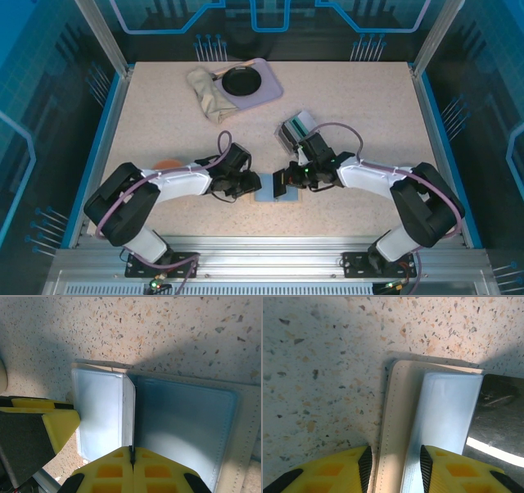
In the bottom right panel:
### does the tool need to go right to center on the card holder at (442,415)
yep

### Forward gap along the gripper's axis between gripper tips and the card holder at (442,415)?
roughly 2.0 centimeters

